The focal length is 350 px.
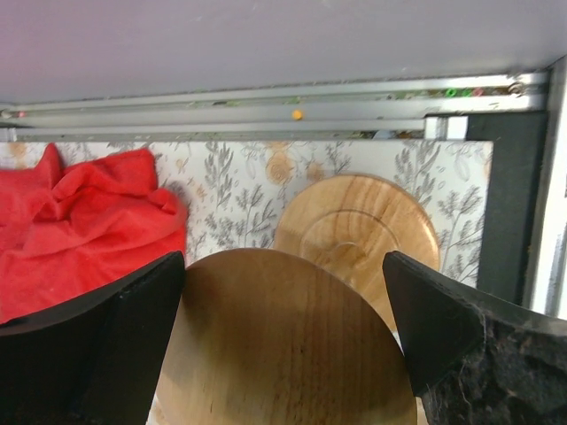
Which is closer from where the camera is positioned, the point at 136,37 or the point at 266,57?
the point at 136,37

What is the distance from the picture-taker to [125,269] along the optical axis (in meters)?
0.445

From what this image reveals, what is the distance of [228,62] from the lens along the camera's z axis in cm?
29.3

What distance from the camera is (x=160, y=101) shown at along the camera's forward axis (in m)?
0.439

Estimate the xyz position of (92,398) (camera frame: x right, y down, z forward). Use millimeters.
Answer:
(-47, 44, 82)

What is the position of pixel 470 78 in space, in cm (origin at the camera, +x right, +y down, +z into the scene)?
(17.0, -12.8, 31.7)

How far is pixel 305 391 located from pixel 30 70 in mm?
390

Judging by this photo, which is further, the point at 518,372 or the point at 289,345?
the point at 289,345

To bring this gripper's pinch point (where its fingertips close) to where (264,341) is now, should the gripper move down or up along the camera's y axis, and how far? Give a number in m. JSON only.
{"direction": "down", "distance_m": 0.026}

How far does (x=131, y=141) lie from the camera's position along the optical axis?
0.422 meters

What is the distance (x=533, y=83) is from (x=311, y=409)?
325 mm

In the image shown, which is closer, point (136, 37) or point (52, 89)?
point (136, 37)

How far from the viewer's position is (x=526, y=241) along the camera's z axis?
0.958 ft

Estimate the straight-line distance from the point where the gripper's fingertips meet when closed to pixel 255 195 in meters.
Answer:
0.226

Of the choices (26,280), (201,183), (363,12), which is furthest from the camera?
(26,280)

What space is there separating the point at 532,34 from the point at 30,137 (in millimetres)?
594

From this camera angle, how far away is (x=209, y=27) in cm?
21.0

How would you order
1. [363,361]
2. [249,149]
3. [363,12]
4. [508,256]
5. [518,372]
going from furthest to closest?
[249,149]
[508,256]
[363,12]
[363,361]
[518,372]

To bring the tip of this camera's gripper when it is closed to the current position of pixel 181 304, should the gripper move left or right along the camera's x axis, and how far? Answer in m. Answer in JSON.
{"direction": "left", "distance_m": 0.042}

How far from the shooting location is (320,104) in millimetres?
368

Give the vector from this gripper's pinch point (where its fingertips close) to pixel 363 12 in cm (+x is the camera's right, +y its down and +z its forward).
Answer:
(4.2, -12.9, 3.7)

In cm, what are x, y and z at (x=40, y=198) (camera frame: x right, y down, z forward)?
(-32.6, -2.4, 45.4)

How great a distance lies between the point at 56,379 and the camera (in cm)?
7.0

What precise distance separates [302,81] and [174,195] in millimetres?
181

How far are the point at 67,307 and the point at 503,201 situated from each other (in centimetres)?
31.9

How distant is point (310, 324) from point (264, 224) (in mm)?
252

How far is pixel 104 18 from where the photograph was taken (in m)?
0.202
